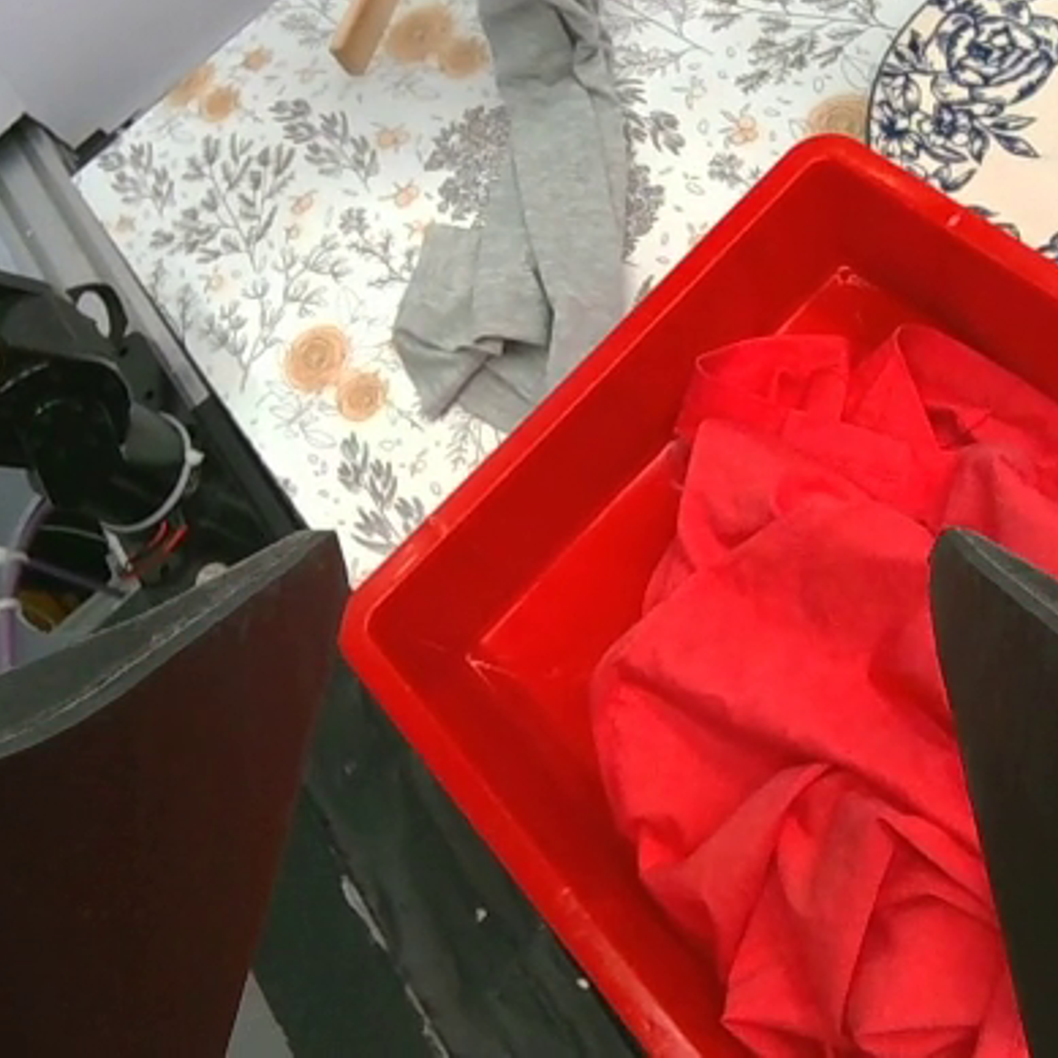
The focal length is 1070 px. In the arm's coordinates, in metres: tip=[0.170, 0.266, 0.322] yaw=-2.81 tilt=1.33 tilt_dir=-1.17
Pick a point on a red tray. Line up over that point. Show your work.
Red tray: at (474, 635)
Where the gripper would land: (841, 767)
Offset right in the picture ~ -0.164 m
Offset up in the picture ~ 0.072 m
Picture right, in the arm's axes = (cos(yaw), sin(yaw)) = (cos(-2.81), sin(-2.81)) = (-0.946, -0.326)
Picture up, in the arm's axes = (-sin(yaw), cos(yaw)) = (0.326, -0.946)
Move = offset right * picture right + offset up * picture up = -0.164 * (-0.946, -0.326) + 0.072 * (0.326, -0.946) = (0.179, -0.015) m
Goal = tip + move = (0.170, 0.266) + (0.179, -0.015) = (0.349, 0.251) m
Distance to move = sqrt(0.179**2 + (-0.015)**2) = 0.180 m
Lined up to begin with (within 0.02 m)? 0.180 >= 0.02, so no
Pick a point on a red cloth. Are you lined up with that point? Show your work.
Red cloth: at (771, 716)
Where the gripper would land: (841, 767)
Offset right in the picture ~ -0.023 m
Offset up in the picture ~ 0.019 m
Picture right, in the arm's axes = (cos(yaw), sin(yaw)) = (cos(-2.81), sin(-2.81)) = (-0.946, -0.326)
Picture up, in the arm's axes = (-sin(yaw), cos(yaw)) = (0.326, -0.946)
Move = offset right * picture right + offset up * picture up = -0.023 * (-0.946, -0.326) + 0.019 * (0.326, -0.946) = (0.028, -0.010) m
Goal = tip + move = (0.170, 0.266) + (0.028, -0.010) = (0.198, 0.256) m
Distance to move = sqrt(0.028**2 + (-0.010)**2) = 0.030 m
Lined up (within 0.02 m)? 0.030 >= 0.02, so no
